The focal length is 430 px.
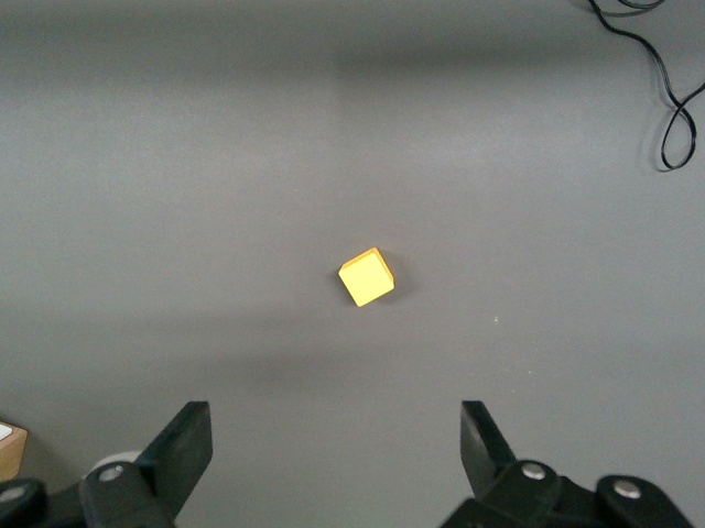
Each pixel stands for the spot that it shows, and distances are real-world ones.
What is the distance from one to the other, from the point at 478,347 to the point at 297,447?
0.295m

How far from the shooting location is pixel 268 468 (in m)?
0.623

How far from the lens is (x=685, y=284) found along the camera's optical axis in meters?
0.538

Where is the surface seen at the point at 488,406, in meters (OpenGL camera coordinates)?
(0.183, -0.194, -0.584)

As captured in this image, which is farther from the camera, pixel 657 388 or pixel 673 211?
pixel 657 388

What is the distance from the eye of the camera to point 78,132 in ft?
1.823

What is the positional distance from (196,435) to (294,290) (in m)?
0.435

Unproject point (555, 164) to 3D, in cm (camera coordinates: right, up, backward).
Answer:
(24.7, 12.5, -52.4)

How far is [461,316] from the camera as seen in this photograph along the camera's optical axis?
565 millimetres

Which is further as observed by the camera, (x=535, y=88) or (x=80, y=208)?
(x=80, y=208)

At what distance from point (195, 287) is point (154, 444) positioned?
0.489 m

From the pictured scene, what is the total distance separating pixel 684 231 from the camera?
20.75 inches

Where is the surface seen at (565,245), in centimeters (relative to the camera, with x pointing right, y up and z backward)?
(26.7, 2.5, -54.0)

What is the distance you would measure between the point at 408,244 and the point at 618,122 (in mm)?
293

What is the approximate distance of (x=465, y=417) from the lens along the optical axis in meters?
0.140

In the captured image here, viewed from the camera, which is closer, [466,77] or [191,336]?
[466,77]

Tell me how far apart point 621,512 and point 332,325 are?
49.9 cm

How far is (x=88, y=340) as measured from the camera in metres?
0.607

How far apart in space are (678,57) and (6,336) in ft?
3.143

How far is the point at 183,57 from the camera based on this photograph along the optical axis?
1.742 ft

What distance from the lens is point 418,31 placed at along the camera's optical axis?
50.9cm
